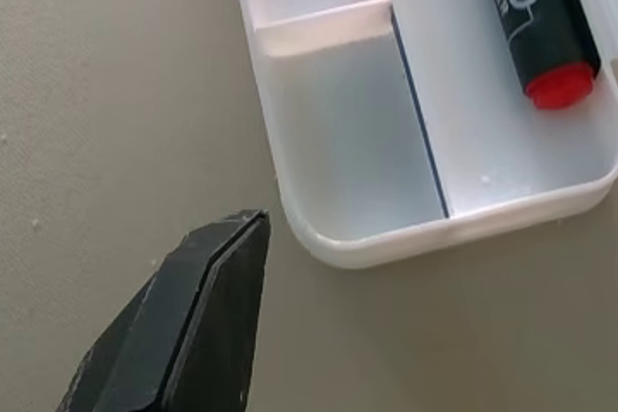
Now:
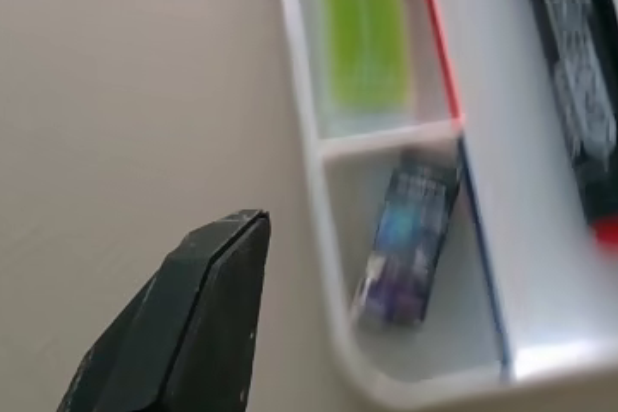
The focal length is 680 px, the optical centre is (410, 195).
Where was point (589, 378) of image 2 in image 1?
[534, 230]
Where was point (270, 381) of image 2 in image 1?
hidden
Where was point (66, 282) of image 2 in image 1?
[36, 179]
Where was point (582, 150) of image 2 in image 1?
[510, 11]
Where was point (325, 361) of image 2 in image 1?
[279, 231]
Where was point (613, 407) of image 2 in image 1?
[559, 255]
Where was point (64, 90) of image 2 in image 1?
[27, 10]
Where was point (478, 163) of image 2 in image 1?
[412, 37]
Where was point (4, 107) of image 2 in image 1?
out of view
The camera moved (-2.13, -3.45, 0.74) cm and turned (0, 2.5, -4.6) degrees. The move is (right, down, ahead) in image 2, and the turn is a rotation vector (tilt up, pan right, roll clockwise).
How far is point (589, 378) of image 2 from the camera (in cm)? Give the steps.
Match in image 1: (534, 230)
Lens distortion: small
Without the rotation = (534, 230) rotated by (0, -2.5, 4.6) degrees = (500, 238)
Shift in y = 238 - 378 = -140 px
Pixels from centre = 238 - 195 = 43 px
Depth = (focal length * move down - pixels from centre * move ahead) / shift = (680 * (-3.45) - 43 * 0.74) / (-140) = (-2346 - 31.82) / (-140) = -2377.82 / (-140) = 17.0 cm
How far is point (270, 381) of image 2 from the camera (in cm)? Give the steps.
Match in image 1: hidden, so can't triangulate
Estimated depth ~ 16.5 cm
